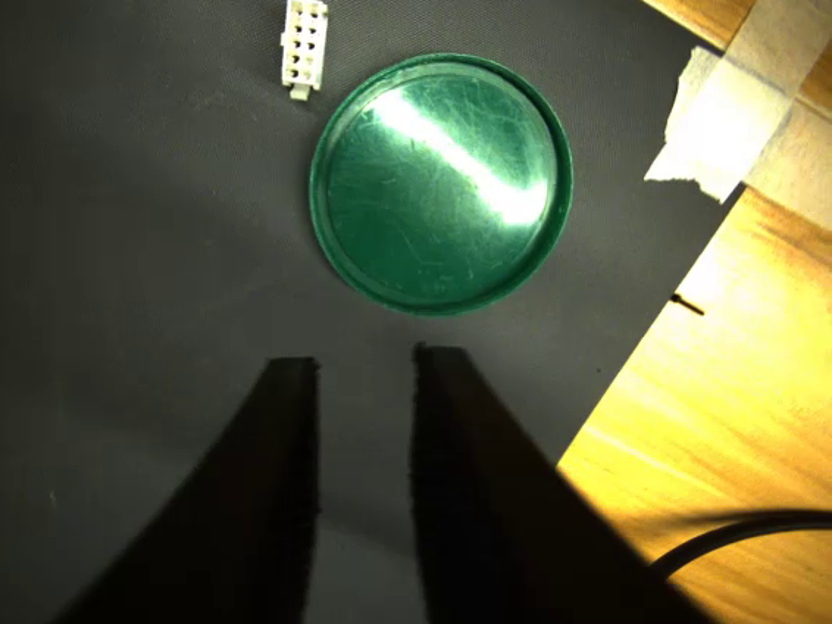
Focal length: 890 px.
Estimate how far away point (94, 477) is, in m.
0.285
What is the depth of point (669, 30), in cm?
25.6
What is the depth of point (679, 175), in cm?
26.4
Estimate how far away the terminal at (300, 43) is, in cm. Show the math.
Physical size ≈ 1.2 cm
Opposite edges: (280, 41), (326, 46)
Apparent size = sqrt((326 - 280)^2 + (46 - 41)^2) = 46 px
Depth = focal length * physical size / apparent size = 890 * 1.2 / 46 = 23.2 cm
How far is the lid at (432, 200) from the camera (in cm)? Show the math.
Physical size ≈ 7.7 cm
Opposite edges: (381, 303), (500, 65)
Apparent size = sqrt((500 - 381)^2 + (303 - 65)^2) = 266 px
Depth = focal length * physical size / apparent size = 890 * 7.7 / 266 = 25.8 cm
